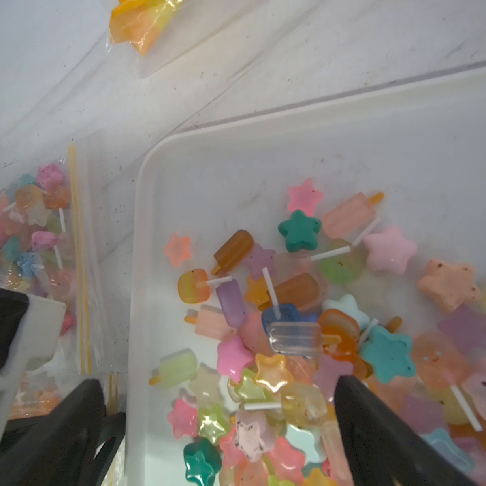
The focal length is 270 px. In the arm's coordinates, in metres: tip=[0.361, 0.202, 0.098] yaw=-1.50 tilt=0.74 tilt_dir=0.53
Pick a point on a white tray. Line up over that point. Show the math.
White tray: at (480, 147)
Where the gripper would land: (257, 355)
Error right in the picture: about 0.115 m
Error up in the picture: about 0.101 m
Picture right, in the arm's axes = (cos(yaw), sin(yaw)) = (cos(-1.50), sin(-1.50)) = (0.071, -0.997)
Picture up, in the arm's axes = (-sin(yaw), cos(yaw)) = (0.997, 0.071)
Move = error right * picture right + error up * picture up = 0.115 * (0.071, -0.997) + 0.101 * (0.997, 0.071) = (0.109, -0.107) m
Target = tip + move = (0.361, 0.202) + (0.109, -0.107) = (0.470, 0.095) m
Distance to move = sqrt(0.109^2 + (-0.107)^2) = 0.153 m
Lined up before moving (within 0.02 m)? 0.153 >= 0.02, so no
